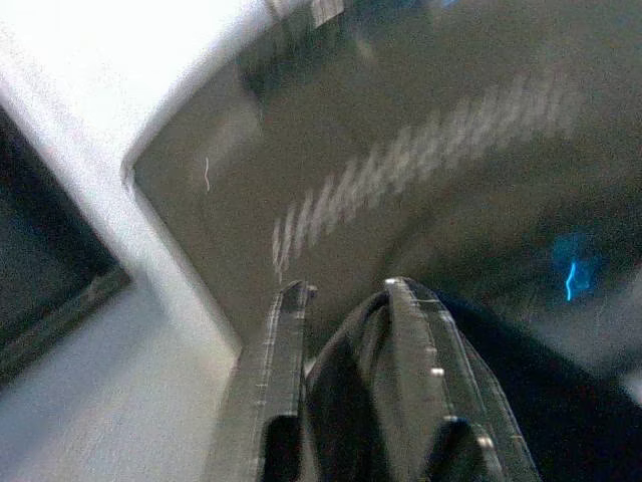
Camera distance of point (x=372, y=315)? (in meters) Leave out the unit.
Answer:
0.108
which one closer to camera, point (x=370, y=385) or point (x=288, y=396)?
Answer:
point (x=288, y=396)
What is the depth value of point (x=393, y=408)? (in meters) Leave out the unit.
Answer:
0.086
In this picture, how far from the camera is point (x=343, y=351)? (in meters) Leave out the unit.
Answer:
0.110
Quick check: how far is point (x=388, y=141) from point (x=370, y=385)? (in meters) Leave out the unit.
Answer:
0.245
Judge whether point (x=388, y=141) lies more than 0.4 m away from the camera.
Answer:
nope
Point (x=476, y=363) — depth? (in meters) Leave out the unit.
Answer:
0.077
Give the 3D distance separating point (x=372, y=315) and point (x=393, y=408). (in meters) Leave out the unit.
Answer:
0.027
